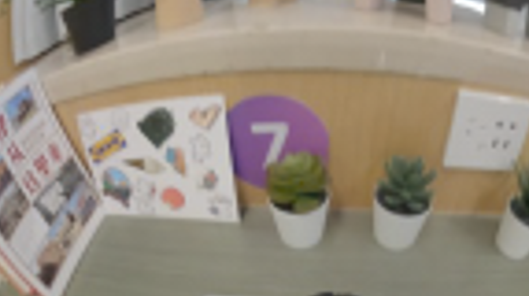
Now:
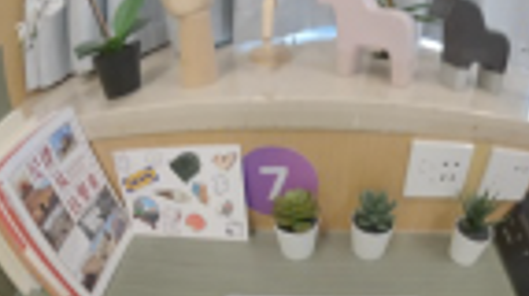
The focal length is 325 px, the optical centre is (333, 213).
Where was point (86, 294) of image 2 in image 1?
[45, 289]
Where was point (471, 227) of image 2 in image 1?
[528, 210]
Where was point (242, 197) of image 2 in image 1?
[228, 165]
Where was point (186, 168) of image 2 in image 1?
[159, 129]
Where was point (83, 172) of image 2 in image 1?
[42, 142]
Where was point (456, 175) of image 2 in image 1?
[512, 141]
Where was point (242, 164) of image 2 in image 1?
[227, 120]
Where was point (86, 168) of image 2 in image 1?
[47, 137]
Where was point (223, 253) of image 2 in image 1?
[207, 238]
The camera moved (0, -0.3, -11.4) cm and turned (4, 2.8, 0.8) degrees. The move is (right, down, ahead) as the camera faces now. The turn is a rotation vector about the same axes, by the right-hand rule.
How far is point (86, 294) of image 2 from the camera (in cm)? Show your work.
In image 1: (45, 289)
Lens distortion: too large to triangulate
Estimated depth ≈ 33.5 cm
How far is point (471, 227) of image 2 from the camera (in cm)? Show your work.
In image 1: (528, 210)
Lens distortion: too large to triangulate
Estimated depth ≈ 43.0 cm
